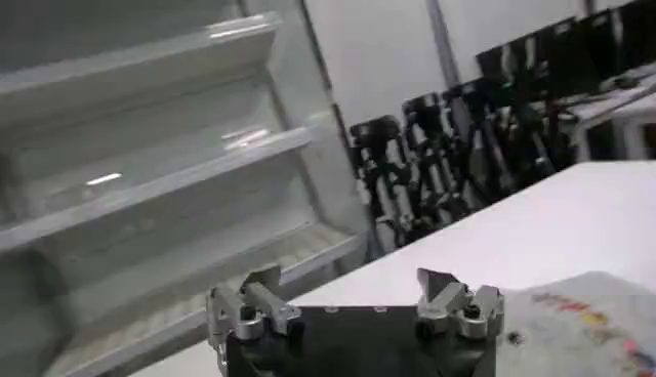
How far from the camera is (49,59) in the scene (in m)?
1.117

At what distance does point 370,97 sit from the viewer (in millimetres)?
1721

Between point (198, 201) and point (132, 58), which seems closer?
point (132, 58)

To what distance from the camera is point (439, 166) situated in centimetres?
135.5

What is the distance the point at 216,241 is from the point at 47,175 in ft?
1.921

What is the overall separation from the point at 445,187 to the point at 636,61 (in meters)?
1.327

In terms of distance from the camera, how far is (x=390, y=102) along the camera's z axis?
1.766 metres

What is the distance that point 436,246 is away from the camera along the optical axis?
66.6 centimetres

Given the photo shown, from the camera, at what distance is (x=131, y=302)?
118.4cm

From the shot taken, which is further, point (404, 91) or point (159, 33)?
point (404, 91)

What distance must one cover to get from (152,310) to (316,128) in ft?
2.517

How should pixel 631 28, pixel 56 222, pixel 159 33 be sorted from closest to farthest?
pixel 56 222 → pixel 159 33 → pixel 631 28

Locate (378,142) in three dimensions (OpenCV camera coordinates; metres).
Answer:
(0.181, -0.182, 1.233)

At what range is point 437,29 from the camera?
1.850 m

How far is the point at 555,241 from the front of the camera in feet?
1.754

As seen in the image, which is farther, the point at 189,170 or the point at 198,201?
the point at 198,201

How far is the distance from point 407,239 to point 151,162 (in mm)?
976

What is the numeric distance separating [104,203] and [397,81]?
145.4 cm

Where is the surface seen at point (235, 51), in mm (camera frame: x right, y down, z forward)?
(-296, -446, 1064)

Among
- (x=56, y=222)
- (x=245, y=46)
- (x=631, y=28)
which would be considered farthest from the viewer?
(x=631, y=28)

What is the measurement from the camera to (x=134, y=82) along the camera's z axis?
1.048 m

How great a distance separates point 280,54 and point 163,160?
57.2 cm

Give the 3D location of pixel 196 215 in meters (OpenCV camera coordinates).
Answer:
(-0.496, 0.085, 1.264)
